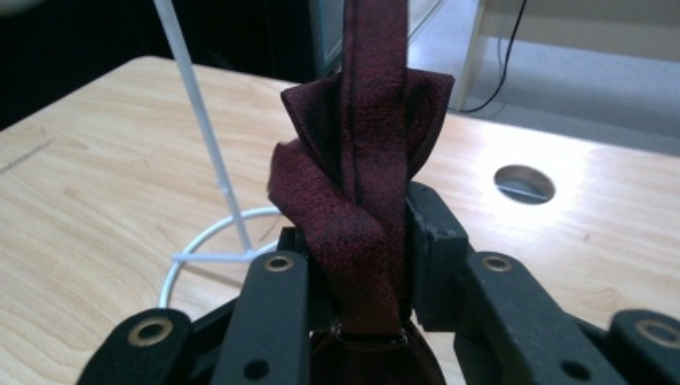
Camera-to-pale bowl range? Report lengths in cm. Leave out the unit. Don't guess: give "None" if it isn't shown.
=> None
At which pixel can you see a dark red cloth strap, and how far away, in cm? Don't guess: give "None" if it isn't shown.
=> (361, 161), 8.4 cm
